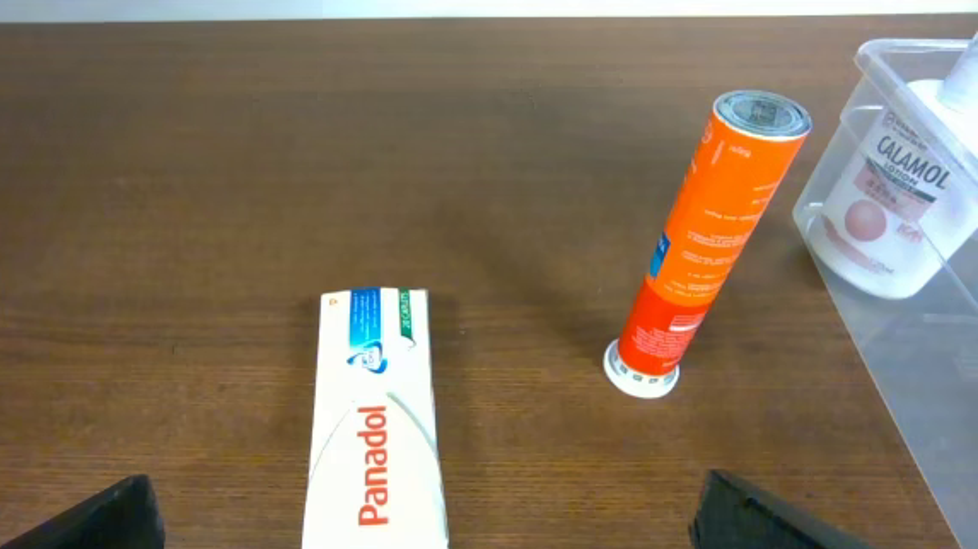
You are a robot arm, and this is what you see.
Q: What movement along the gripper's own three axes takes its tips to the white Panadol box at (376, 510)?
A: That's 20 mm to the left, 80 mm down and 75 mm forward.
Q: What's the along-axis gap between the gripper tips and the white bottle?
A: Roughly 185 mm ahead of the tips.
Q: Horizontally speaking, is the white cap at (646, 386) right of the tool tip? Write 1 for yes and 0 for no.
A: 1
